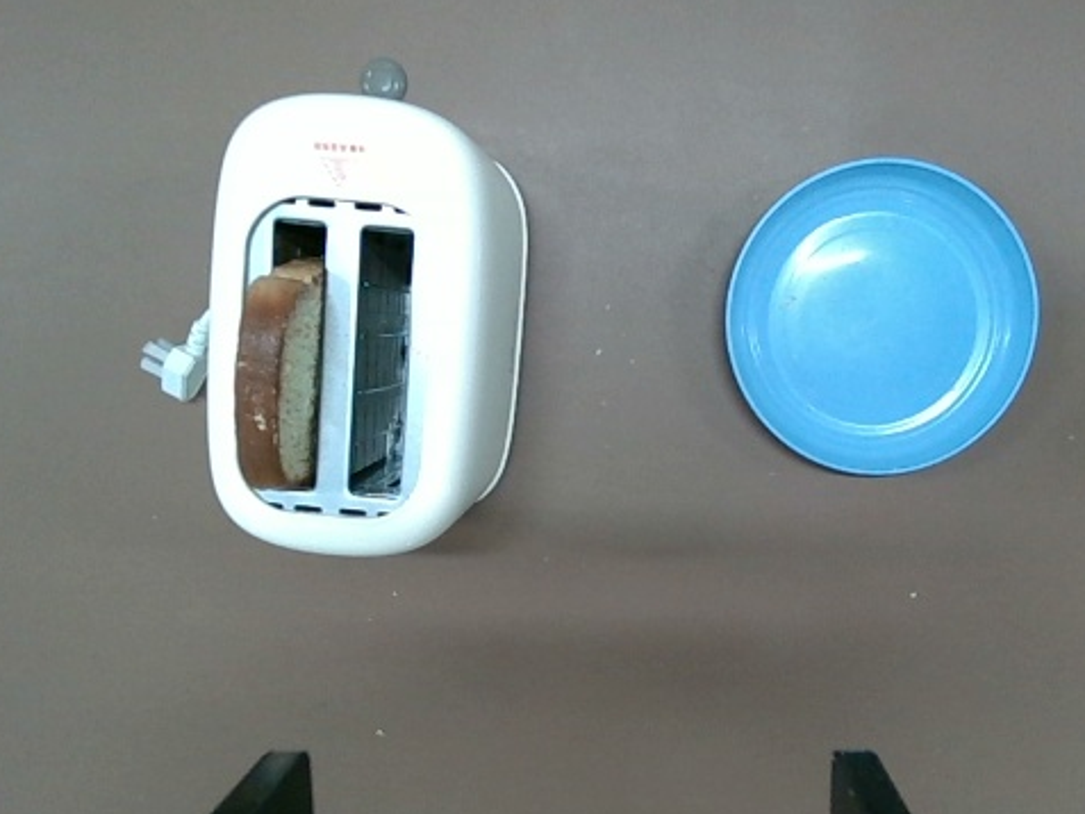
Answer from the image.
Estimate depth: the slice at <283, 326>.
376mm
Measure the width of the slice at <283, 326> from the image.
39mm
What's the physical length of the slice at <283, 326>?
102mm
